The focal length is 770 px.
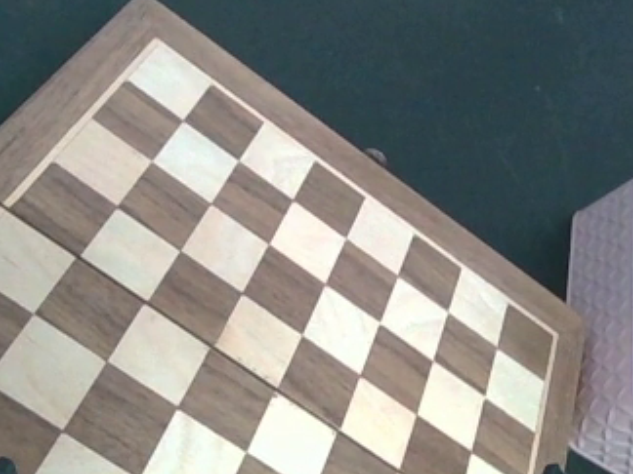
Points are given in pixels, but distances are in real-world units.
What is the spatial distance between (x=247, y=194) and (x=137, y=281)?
0.071 metres

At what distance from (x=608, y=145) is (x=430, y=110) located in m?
0.168

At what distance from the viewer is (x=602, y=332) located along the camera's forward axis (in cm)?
41.1

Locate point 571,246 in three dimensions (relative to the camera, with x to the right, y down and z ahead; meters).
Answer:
(0.156, 0.006, 0.479)

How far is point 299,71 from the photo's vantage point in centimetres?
43.2

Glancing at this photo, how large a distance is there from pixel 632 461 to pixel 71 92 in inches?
12.80

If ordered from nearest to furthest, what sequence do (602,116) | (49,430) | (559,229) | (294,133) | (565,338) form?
1. (49,430)
2. (294,133)
3. (565,338)
4. (559,229)
5. (602,116)

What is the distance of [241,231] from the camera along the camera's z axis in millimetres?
327

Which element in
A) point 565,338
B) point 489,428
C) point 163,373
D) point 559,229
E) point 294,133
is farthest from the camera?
point 559,229

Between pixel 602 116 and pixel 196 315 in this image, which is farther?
pixel 602 116

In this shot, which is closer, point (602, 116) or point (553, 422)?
point (553, 422)

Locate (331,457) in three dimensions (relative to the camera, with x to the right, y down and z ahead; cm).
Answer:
(0.6, 8.6, 29.7)

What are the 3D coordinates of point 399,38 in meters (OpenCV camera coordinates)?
(0.053, -0.127, 0.496)

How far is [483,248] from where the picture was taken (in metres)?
0.403

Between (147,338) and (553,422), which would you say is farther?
(553,422)

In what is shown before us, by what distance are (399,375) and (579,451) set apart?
131 millimetres

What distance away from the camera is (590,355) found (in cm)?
40.8

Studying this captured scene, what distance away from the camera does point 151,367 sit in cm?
27.7

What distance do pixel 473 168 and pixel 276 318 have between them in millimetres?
205

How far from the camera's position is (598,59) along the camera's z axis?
622mm

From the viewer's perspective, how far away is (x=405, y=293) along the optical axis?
0.359m

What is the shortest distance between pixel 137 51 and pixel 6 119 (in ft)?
0.216

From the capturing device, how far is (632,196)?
456 millimetres
